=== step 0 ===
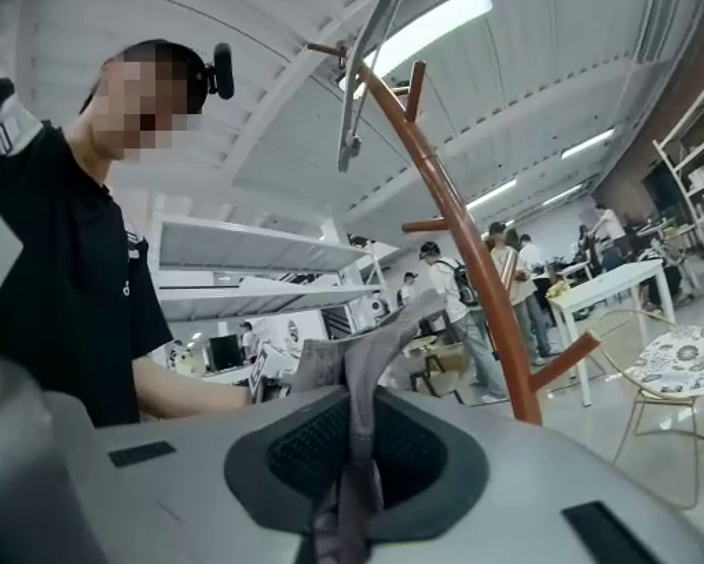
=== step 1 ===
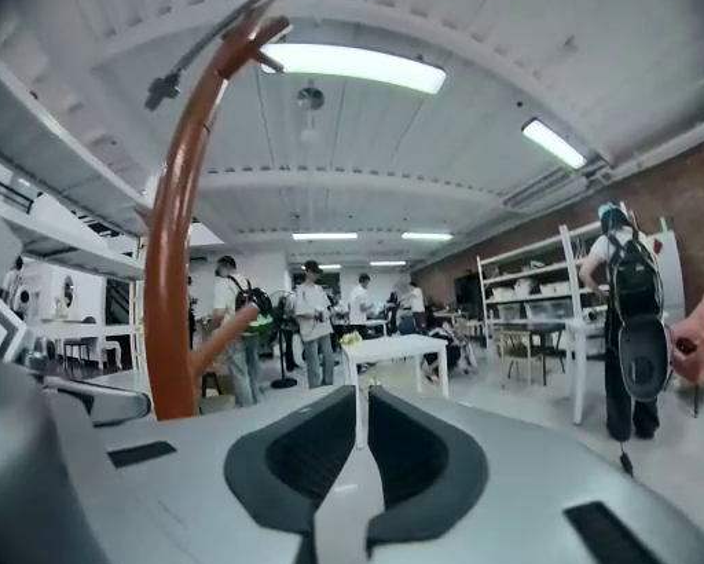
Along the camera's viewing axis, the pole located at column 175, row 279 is 0.13 m out.
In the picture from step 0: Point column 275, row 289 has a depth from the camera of 1.38 m.
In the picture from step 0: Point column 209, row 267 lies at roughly 1.54 m from the camera.
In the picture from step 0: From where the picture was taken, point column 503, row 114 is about 1.79 m away.
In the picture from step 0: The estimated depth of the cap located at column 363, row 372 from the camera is 0.10 m.
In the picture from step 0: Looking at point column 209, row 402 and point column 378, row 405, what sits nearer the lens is point column 378, row 405.
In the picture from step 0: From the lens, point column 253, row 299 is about 1.30 m away.
